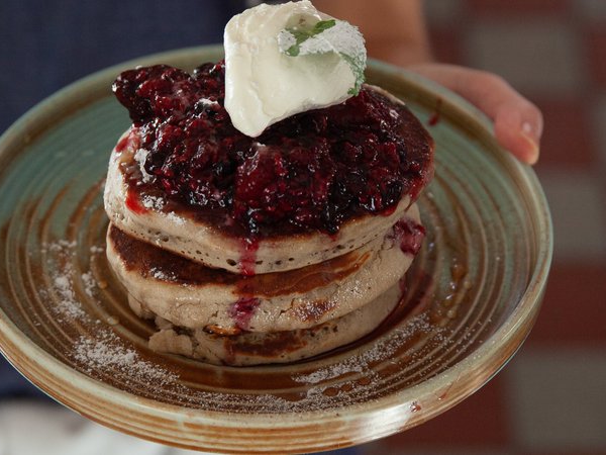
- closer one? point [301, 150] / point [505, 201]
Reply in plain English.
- Looking at point [301, 150] and point [505, 201], what sits nearer the lens is point [301, 150].
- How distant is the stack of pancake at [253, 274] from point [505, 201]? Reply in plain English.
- From point [505, 201] to the stack of pancake at [253, 274] it is 5.4 inches.
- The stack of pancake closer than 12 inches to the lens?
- no
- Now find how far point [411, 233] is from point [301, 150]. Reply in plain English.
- The estimated distance from point [411, 233] to point [301, 150] is 3.3 inches.
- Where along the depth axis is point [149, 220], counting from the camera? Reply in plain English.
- Point [149, 220] sits 20.8 inches from the camera.
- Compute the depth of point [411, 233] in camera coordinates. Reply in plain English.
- The camera's distance to point [411, 233] comes out to 22.5 inches.
